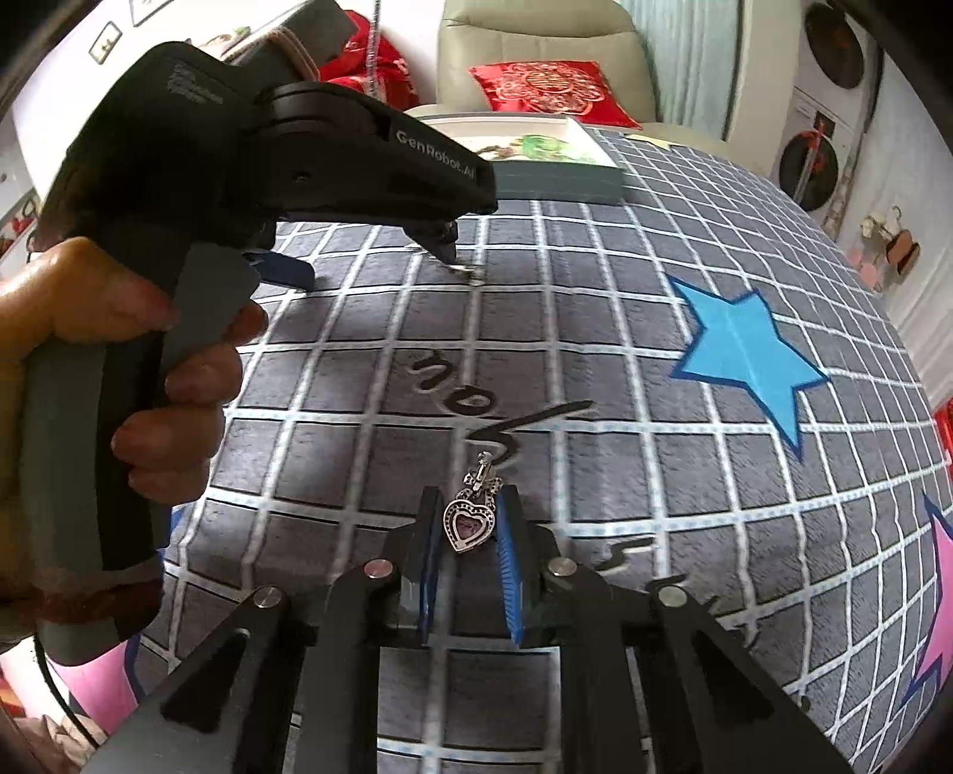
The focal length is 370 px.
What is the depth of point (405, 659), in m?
0.10
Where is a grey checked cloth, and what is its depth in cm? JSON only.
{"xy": [358, 474], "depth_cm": 13.9}
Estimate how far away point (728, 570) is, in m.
0.10
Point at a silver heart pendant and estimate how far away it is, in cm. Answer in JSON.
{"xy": [468, 522], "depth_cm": 12.4}
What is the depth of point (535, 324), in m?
0.18
